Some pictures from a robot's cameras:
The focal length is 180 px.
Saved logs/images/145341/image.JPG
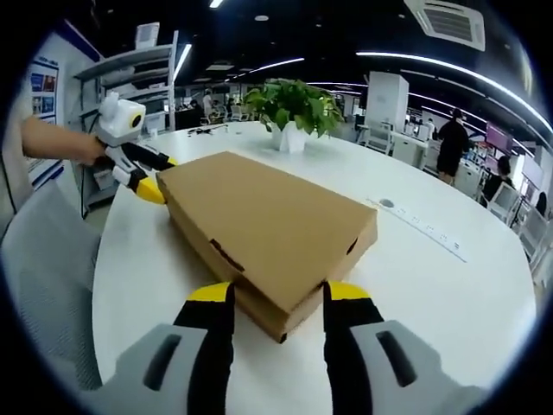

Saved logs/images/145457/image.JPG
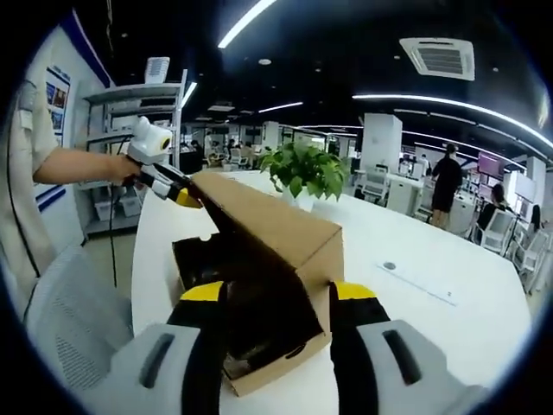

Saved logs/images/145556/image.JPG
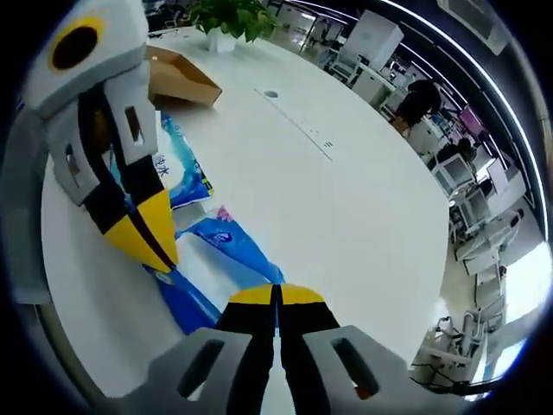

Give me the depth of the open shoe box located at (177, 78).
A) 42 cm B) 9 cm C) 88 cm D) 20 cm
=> D) 20 cm
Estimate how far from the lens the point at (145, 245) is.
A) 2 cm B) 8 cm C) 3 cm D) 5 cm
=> B) 8 cm
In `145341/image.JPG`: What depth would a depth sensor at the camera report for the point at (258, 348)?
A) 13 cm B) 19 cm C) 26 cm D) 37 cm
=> A) 13 cm
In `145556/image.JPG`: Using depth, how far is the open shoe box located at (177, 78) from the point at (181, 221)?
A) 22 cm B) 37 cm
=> A) 22 cm
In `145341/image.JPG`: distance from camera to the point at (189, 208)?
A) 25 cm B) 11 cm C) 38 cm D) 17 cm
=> D) 17 cm
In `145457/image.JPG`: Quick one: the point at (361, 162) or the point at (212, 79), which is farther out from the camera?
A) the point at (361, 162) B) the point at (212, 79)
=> A) the point at (361, 162)
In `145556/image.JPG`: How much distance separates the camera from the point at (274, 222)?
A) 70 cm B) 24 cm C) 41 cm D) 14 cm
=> B) 24 cm
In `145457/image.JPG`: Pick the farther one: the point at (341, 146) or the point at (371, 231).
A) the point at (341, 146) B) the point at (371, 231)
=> A) the point at (341, 146)
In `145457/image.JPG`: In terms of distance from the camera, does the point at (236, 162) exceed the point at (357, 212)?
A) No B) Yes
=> B) Yes
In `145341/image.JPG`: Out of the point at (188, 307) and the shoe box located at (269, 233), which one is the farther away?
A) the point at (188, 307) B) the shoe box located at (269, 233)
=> B) the shoe box located at (269, 233)
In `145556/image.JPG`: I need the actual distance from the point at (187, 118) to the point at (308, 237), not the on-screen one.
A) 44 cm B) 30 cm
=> B) 30 cm
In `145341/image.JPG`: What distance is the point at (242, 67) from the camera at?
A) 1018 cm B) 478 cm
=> B) 478 cm
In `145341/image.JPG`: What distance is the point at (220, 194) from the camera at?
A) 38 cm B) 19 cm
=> B) 19 cm
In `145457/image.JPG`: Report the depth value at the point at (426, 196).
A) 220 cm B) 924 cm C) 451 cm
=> A) 220 cm
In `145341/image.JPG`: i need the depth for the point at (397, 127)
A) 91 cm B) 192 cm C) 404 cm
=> C) 404 cm
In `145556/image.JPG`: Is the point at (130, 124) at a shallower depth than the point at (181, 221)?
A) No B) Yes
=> B) Yes
